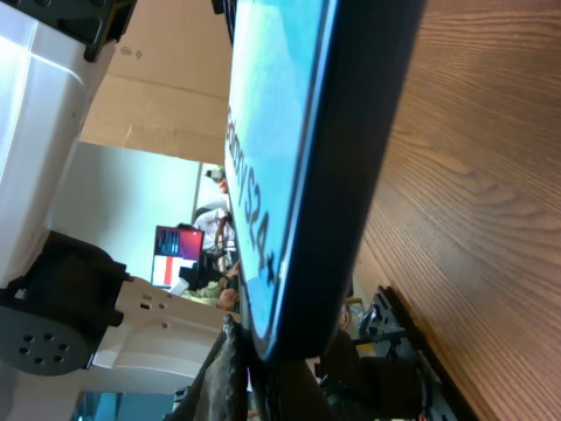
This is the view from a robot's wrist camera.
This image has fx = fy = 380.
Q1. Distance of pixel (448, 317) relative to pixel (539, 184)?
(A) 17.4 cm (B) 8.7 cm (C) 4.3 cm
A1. (A)

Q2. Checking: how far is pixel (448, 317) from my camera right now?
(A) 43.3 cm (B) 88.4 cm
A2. (A)

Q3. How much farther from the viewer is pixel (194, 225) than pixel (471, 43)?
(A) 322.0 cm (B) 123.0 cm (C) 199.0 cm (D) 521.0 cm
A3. (A)

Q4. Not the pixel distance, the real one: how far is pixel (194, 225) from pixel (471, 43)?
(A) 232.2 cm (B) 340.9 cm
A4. (B)

